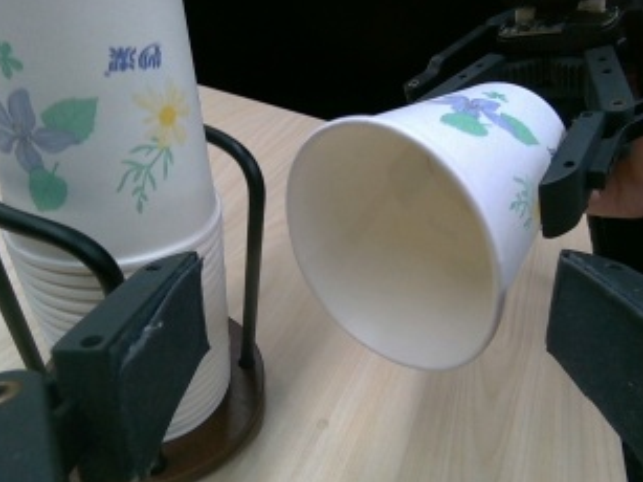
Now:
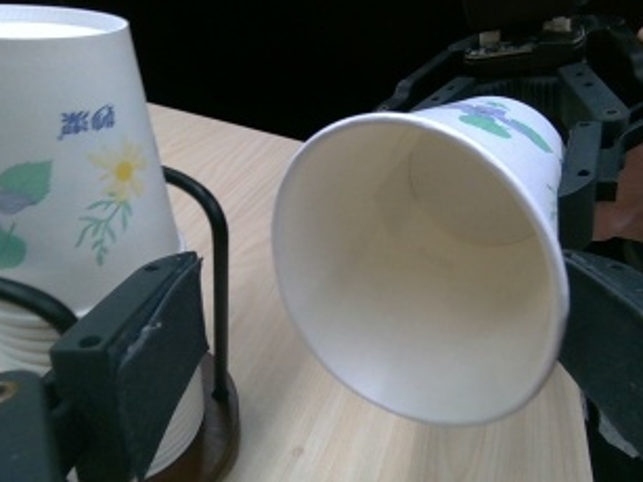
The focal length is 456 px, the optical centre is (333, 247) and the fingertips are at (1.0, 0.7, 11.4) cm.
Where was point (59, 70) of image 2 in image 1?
[109, 2]
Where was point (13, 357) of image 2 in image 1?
[51, 305]
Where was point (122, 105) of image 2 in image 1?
[169, 47]
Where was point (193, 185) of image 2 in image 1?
[232, 143]
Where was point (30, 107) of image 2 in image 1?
[78, 39]
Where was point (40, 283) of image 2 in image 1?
[81, 226]
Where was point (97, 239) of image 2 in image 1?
[138, 185]
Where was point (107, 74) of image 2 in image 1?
[156, 11]
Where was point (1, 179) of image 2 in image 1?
[46, 115]
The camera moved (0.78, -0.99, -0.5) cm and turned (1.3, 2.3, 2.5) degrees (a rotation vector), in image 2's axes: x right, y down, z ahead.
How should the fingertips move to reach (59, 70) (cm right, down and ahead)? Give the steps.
In image 1: (109, 2)
Lens distortion: small
Without the rotation = (109, 2) rotated by (-1.3, -2.3, -2.5) degrees = (78, 21)
Parallax in y = 21 - 70 = -49 px
Pixels from centre = 21 - 247 = -226 px
Depth = (focal length * move down - pixels from centre * move ahead) / parallax = (456 * (-0.99) - (-226) * (-0.5)) / (-49) = (-451.44 - 113) / (-49) = -564.44 / (-49) = 11.5 cm
Right of the camera = (x - centre x) * depth / focal length = (59 - 333) * 11.5 / 456 = -6.9 cm
Down from the camera = (y - centre y) * depth / focal length = (70 - 247) * 11.5 / 456 = -4.5 cm
From the fingertips = (right, down, depth) - fingertips = (-6.9, -4.5, 11.5) - (1.0, 0.7, 11.4) = (-7.9, -5.2, 0.1) cm
Between the fingers? no
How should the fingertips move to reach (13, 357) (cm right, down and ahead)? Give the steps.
In image 1: (51, 305)
Lens distortion: small
Without the rotation = (51, 305) rotated by (-1.3, -2.3, -2.5) degrees = (27, 330)
Parallax in y = 330 - 357 = -27 px
Pixels from centre = 330 - 247 = 83 px
Depth = (focal length * move down - pixels from centre * move ahead) / parallax = (456 * (-0.99) - 83 * (-0.5)) / (-27) = (-451.44 - (-41.5)) / (-27) = -409.94 / (-27) = 15.2 cm
Right of the camera = (x - centre x) * depth / focal length = (13 - 333) * 15.2 / 456 = -10.7 cm
Down from the camera = (y - centre y) * depth / focal length = (357 - 247) * 15.2 / 456 = 3.7 cm
From the fingertips = (right, down, depth) - fingertips = (-10.7, 3.7, 15.2) - (1.0, 0.7, 11.4) = (-11.7, 3.0, 3.8) cm
Between the fingers? no
